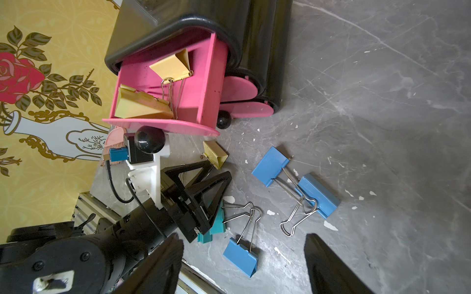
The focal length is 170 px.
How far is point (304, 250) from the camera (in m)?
0.096
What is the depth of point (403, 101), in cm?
20.2
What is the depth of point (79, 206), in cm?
55.8
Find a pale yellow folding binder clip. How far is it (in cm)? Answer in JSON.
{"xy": [172, 67], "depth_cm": 18.5}
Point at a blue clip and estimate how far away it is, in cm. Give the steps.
Position in the image: (273, 161)
Edge pixels: (259, 179), (281, 153)
Size in pixels = √((281 - 259)² + (179 - 153)²) = 34 px
Actual size ≈ 5.0 cm
Depth = focal length × actual size / size in pixels = 170 × 5.0 / 34 = 25.0 cm
